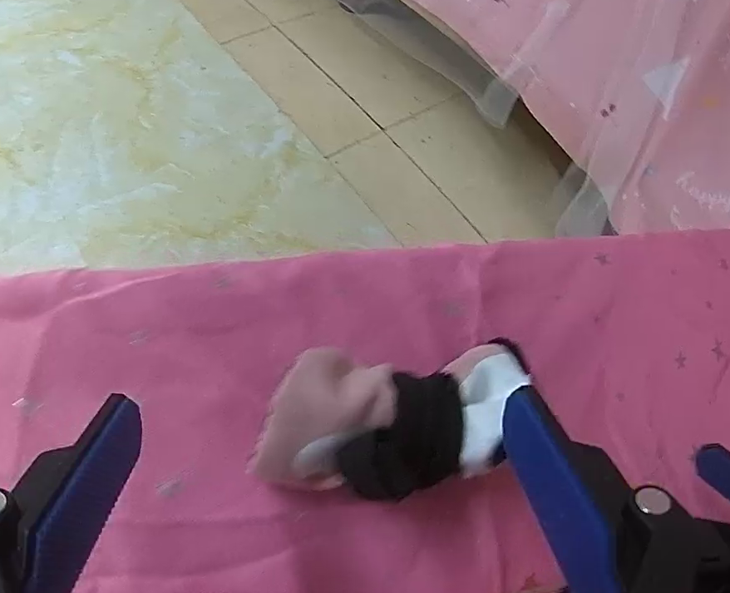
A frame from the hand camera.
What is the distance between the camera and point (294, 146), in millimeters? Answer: 1174
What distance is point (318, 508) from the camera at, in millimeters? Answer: 165
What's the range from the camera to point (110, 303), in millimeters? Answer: 175
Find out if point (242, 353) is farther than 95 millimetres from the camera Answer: yes
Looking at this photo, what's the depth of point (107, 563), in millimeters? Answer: 139
